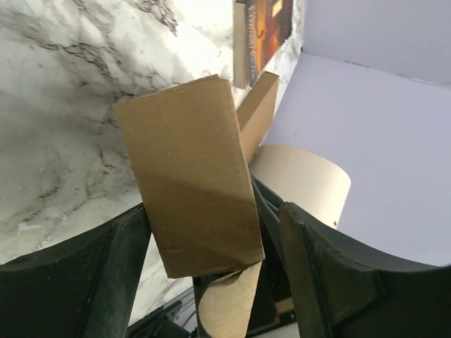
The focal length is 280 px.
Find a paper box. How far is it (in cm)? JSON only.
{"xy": [180, 130], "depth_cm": 12.4}
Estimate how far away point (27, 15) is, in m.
0.148
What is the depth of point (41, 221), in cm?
20.6
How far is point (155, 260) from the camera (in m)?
0.424
